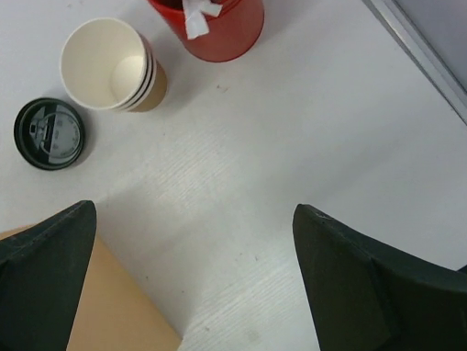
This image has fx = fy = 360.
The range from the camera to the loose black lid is 46.1 centimetres.
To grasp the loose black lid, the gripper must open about 9.4 centimetres.
